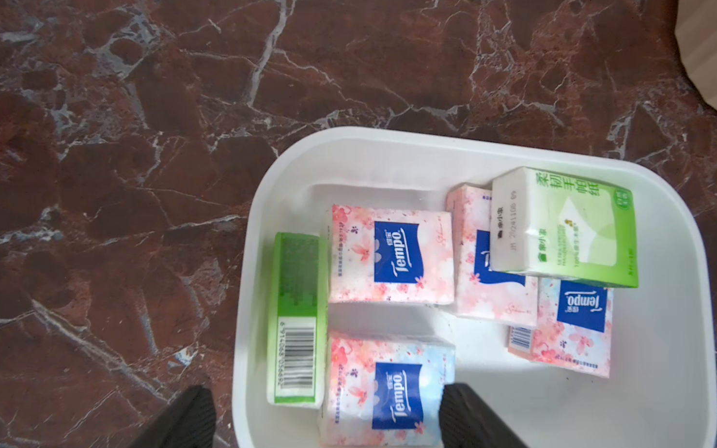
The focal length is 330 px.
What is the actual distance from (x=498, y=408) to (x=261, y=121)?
0.24m

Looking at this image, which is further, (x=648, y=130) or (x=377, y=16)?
(x=648, y=130)

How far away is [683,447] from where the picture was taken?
18.7cm

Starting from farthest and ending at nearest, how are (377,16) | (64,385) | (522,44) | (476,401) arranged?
1. (522,44)
2. (377,16)
3. (64,385)
4. (476,401)

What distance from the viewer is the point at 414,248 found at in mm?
193

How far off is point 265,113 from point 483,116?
16.0cm

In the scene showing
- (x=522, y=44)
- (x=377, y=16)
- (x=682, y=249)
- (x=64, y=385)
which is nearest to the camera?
(x=64, y=385)

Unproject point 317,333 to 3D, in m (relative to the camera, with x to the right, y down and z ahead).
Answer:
(-0.020, 0.049, 0.155)

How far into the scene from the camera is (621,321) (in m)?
0.23

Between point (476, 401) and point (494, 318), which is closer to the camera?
point (476, 401)

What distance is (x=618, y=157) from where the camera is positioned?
276 mm

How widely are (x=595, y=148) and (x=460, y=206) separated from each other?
14.1 centimetres

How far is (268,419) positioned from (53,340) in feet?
0.45

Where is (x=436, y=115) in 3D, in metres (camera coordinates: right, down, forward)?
(0.056, -0.075, 0.243)

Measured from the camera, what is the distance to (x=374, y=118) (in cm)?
23.2

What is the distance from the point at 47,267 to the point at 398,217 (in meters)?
0.21

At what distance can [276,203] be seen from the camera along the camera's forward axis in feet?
0.51

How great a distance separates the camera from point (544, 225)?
7.11 inches

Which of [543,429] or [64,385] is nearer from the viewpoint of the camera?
[64,385]

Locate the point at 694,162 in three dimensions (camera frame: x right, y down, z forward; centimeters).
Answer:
(27.0, -4.8, 29.3)

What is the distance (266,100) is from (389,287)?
140mm

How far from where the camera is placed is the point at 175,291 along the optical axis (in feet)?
0.62

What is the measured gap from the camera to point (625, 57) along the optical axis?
0.946 ft
